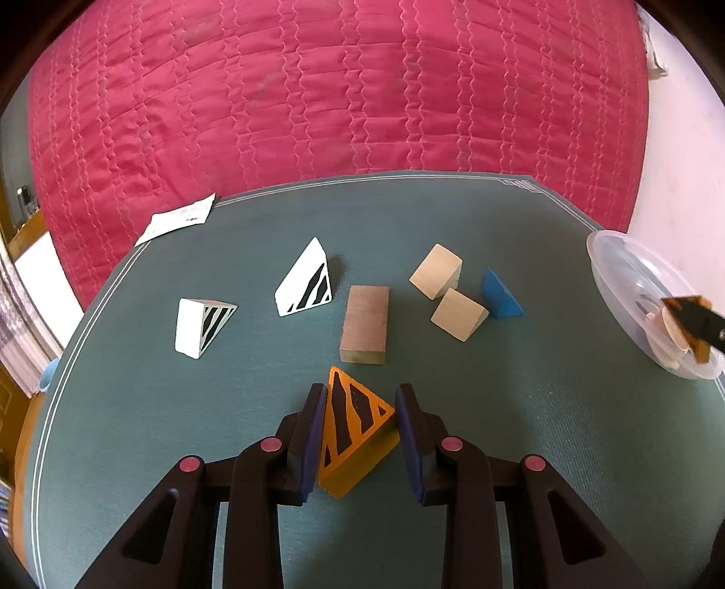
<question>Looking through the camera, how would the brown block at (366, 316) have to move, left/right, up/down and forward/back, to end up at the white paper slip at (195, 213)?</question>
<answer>Left 28.3 centimeters, up 17.3 centimeters, forward 19.8 centimeters.</answer>
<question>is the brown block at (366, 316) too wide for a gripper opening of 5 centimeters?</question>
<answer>No.</answer>
